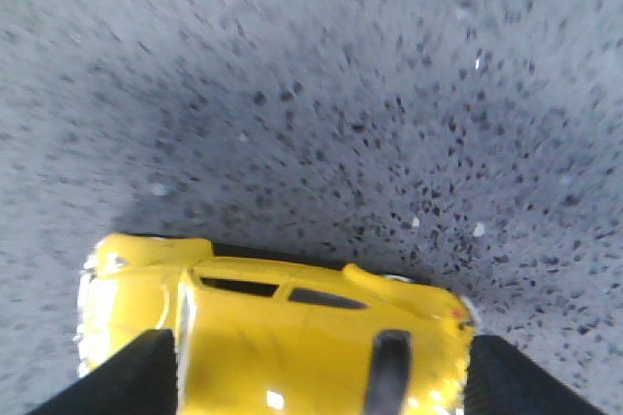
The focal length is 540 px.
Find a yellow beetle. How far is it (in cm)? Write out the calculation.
Pixel: (303, 357)
Endpoints: (79, 315), (464, 380)
Span in pixels = sqrt((464 - 79)**2 + (380 - 315)**2) = 390 px
Actual span ~ 9.0 cm
Depth = focal length * actual span / span in pixels = 540 * 9.0 / 390 = 12.5 cm
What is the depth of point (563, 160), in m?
0.150
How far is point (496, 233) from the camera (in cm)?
15.4
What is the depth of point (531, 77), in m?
0.148
